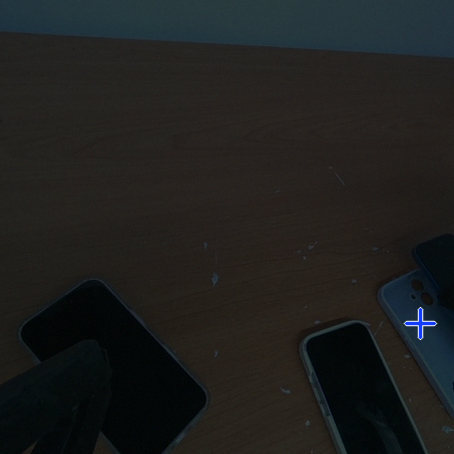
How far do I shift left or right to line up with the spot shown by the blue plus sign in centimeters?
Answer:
For the spot shown by the blue plus sign: 14.9 centimeters to the right.
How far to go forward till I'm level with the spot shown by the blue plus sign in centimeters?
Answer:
Approx. 24.4 centimeters.
